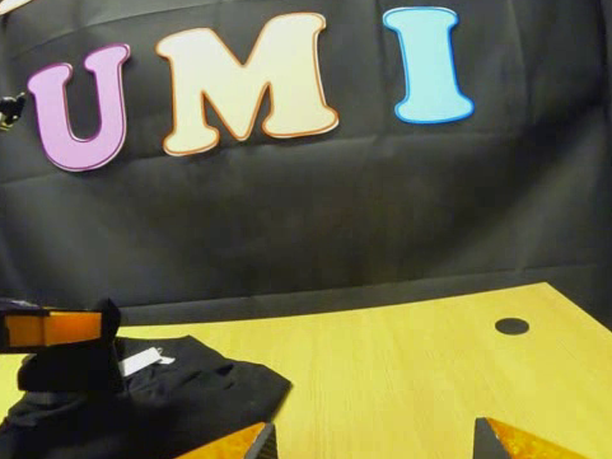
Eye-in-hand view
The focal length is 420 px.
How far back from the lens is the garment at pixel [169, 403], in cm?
46.0cm

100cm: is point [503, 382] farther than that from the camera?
no

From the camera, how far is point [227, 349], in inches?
23.9in

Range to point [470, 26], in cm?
74.7cm

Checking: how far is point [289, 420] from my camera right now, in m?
0.413m

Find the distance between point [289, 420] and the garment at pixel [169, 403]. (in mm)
161mm

